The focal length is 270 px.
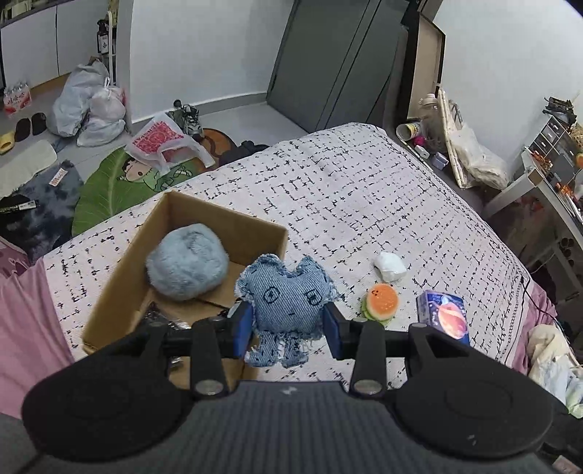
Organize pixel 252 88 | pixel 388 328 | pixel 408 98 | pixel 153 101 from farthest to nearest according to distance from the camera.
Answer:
1. pixel 252 88
2. pixel 153 101
3. pixel 408 98
4. pixel 388 328

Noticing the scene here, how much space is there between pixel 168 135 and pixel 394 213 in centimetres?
96.8

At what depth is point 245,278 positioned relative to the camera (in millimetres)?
151

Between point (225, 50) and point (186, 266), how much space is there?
1368mm

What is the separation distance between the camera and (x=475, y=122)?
86.2 centimetres

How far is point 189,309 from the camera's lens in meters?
0.310

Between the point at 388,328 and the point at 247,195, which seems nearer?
the point at 388,328

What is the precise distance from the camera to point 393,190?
0.569m

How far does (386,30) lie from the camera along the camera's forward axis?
912mm

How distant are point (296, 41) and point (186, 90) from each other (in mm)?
696

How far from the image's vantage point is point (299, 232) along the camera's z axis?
0.435 m

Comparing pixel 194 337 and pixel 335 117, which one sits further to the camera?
pixel 335 117

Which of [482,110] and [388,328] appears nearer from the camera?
[388,328]

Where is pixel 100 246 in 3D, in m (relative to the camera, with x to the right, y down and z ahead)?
(-0.263, 0.006, 0.311)

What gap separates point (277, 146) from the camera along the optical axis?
22.06 inches

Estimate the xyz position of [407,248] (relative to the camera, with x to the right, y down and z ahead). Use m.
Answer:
(0.218, 0.011, 0.468)

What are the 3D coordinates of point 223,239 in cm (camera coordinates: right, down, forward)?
(-8.2, -0.4, 33.4)

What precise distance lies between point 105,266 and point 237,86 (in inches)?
57.32

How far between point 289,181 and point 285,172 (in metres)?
0.023

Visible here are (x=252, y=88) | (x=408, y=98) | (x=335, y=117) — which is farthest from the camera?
(x=252, y=88)

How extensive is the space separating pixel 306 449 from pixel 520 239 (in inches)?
46.19

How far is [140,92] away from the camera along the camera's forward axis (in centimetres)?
99.9

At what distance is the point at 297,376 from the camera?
11.61 inches
